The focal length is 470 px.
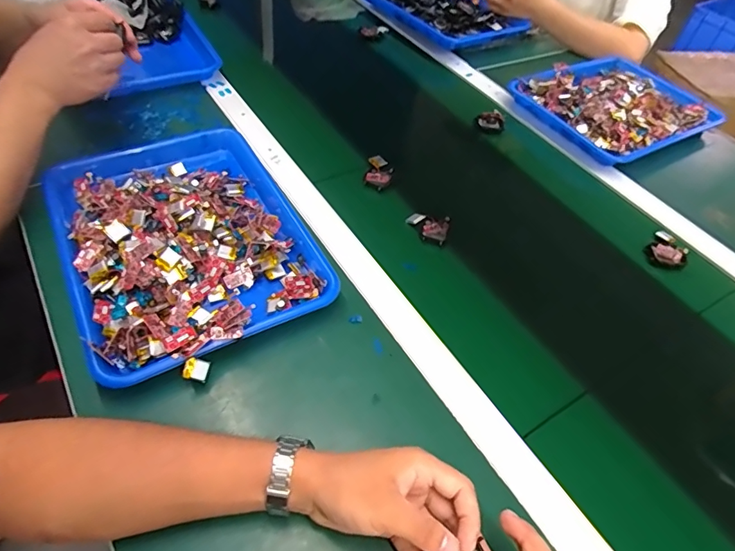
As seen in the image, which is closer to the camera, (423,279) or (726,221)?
(423,279)

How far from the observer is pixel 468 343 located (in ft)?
1.946

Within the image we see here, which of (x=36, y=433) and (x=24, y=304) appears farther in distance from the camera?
(x=24, y=304)

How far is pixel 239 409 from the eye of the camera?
42.4cm

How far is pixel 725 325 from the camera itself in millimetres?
572

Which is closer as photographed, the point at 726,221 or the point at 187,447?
the point at 187,447

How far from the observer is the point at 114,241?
47.8cm

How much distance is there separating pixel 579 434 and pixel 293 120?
161.9 cm

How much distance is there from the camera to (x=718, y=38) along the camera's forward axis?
2135mm

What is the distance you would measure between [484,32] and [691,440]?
840 mm

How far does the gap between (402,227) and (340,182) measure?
11.3 cm

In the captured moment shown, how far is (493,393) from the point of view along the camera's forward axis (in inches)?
23.31

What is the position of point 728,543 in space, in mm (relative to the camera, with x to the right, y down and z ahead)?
(353, 262, 460)

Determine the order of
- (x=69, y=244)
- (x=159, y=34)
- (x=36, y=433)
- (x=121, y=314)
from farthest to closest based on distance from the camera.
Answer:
(x=159, y=34) → (x=69, y=244) → (x=121, y=314) → (x=36, y=433)

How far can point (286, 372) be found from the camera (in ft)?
1.455

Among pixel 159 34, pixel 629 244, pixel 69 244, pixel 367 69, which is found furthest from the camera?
pixel 367 69

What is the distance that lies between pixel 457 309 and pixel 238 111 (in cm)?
44.6

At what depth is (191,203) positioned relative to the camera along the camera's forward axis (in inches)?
20.74

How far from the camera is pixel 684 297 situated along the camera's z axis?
0.572 m

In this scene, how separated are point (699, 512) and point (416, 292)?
370 millimetres

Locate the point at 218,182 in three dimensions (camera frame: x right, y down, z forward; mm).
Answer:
(-186, -115, 576)

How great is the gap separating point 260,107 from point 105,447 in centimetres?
160.8

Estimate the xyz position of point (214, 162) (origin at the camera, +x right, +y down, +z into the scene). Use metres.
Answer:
(-0.210, -0.155, 0.636)
